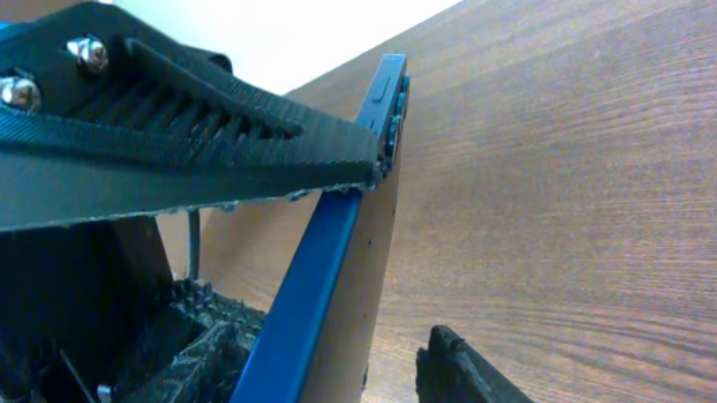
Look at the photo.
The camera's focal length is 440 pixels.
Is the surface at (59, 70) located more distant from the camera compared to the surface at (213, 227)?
No

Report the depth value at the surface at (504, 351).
31.1 centimetres

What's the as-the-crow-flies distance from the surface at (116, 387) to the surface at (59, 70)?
9.7 centimetres

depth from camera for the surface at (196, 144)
7.2 centimetres

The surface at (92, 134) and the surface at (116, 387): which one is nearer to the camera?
The surface at (92, 134)

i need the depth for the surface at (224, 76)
8.9 centimetres

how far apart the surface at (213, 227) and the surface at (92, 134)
84.0 centimetres

